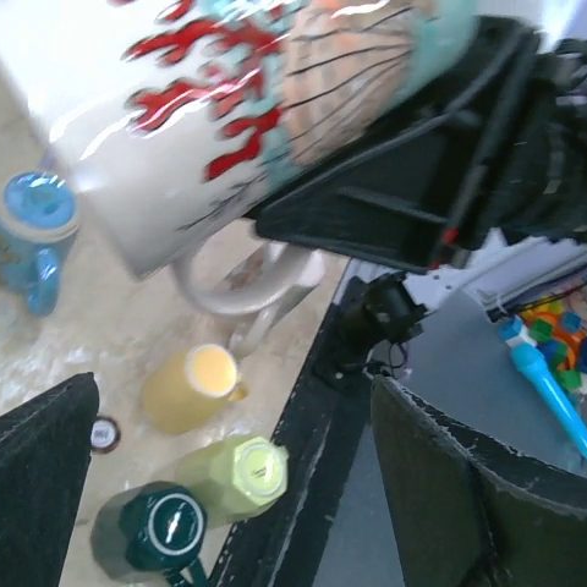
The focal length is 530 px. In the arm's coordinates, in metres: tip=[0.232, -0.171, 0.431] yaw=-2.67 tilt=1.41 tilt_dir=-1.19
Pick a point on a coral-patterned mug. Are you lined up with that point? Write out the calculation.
Coral-patterned mug: at (190, 98)
Spot straight below the gripper: (26, 540)
Error right in the picture ≈ -0.035 m (as if seen from straight overhead; perspective puts the point's pixel right of the landing spot)
Error up in the picture ≈ 0.053 m
Picture right, in the arm's axes = (cos(yaw), sin(yaw)) = (cos(-2.67), sin(-2.67)) = (-0.891, -0.454)
Picture up, in the arm's axes = (-sin(yaw), cos(yaw)) = (0.454, -0.891)
Move = error right · picture right + error up · picture up = -0.035 · (-0.891, -0.454) + 0.053 · (0.454, -0.891) = (0.055, -0.031) m
New position = tip + move = (0.232, -0.171) + (0.055, -0.031) = (0.287, -0.202) m
Distance to move = √(0.055² + (-0.031)²) = 0.063 m
Lined up (within 0.02 m)? 0.063 ≥ 0.02, so no
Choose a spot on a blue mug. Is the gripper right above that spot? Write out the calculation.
Blue mug: at (31, 226)
Spot straight below the gripper: (26, 540)
Error right in the picture ≈ -0.064 m
Error up in the picture ≈ 0.246 m
Picture right, in the arm's axes = (cos(yaw), sin(yaw)) = (cos(-2.67), sin(-2.67)) = (-0.891, -0.454)
Picture up, in the arm's axes = (-sin(yaw), cos(yaw)) = (0.454, -0.891)
Move = error right · picture right + error up · picture up = -0.064 · (-0.891, -0.454) + 0.246 · (0.454, -0.891) = (0.169, -0.190) m
New position = tip + move = (0.232, -0.171) + (0.169, -0.190) = (0.401, -0.361) m
Distance to move = √(0.169² + (-0.190)²) = 0.254 m
Lined up (within 0.02 m)? 0.254 ≥ 0.02, so no
